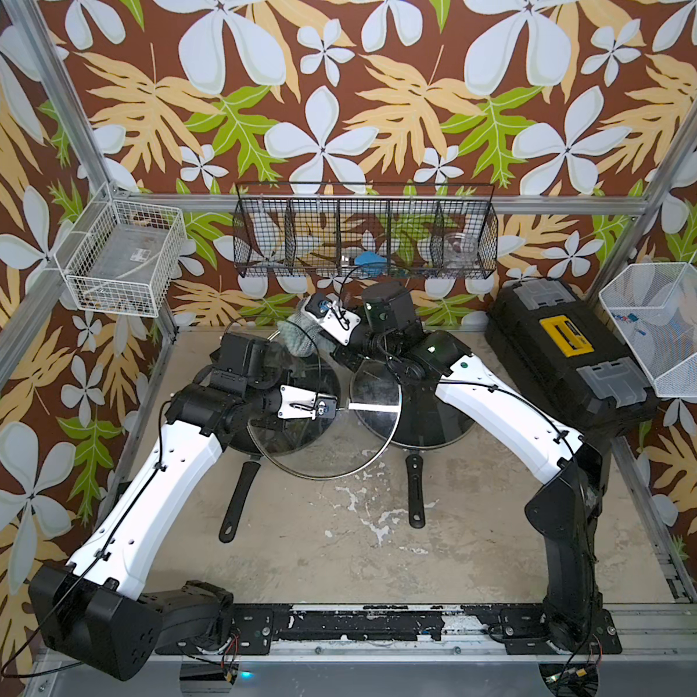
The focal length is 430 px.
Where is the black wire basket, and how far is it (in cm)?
(325, 229), 101.2 cm
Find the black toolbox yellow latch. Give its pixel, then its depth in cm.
(561, 348), 95.0 cm
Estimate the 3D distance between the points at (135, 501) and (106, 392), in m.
0.612
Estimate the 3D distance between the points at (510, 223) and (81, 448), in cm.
106.3
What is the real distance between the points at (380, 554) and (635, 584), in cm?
49.0
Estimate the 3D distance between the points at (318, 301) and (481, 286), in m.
0.677
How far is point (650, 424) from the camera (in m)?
0.967
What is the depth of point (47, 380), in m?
0.764
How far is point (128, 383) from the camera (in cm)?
105.2
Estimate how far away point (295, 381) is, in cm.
68.9
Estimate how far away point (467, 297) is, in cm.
119.9
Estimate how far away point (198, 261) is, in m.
1.096
